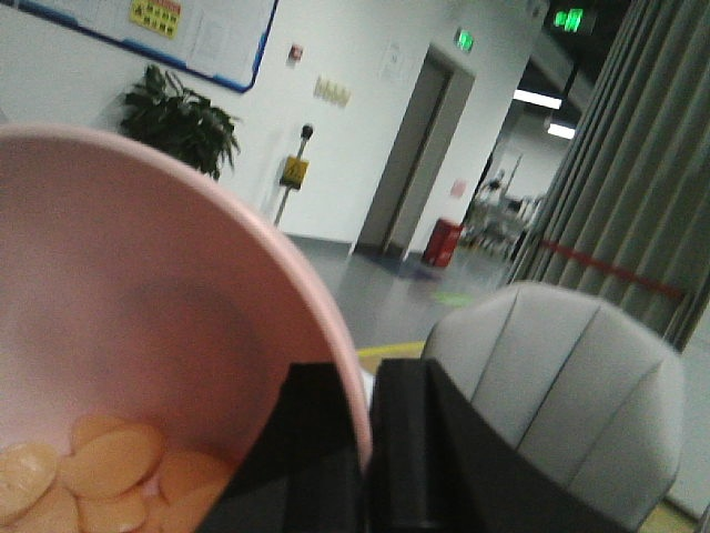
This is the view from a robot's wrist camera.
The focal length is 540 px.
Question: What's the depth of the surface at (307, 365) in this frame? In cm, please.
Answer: 11.0 cm

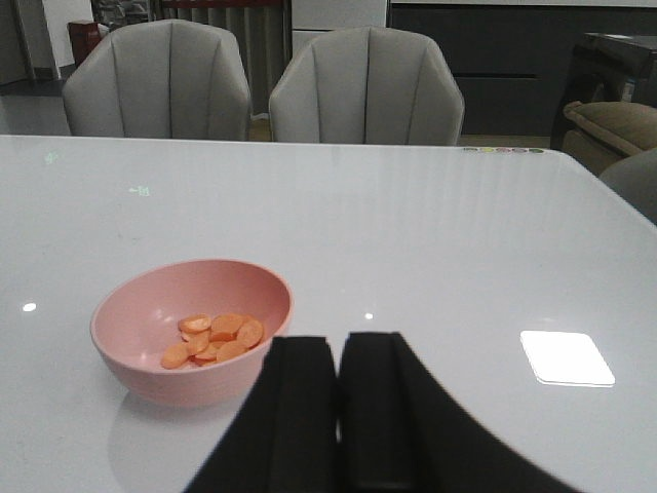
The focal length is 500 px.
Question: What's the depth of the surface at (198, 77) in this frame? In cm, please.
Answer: 129.8 cm

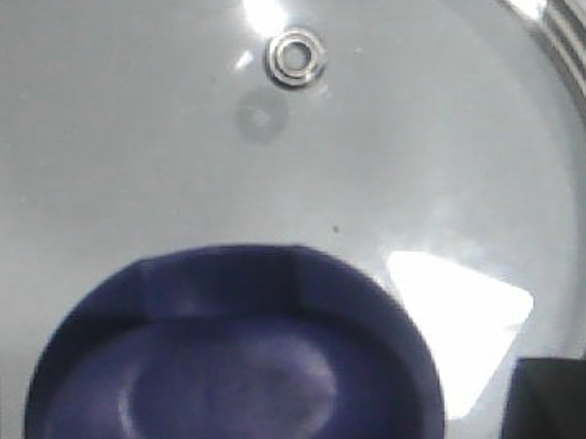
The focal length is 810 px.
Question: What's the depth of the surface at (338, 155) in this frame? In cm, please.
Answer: 16.4 cm

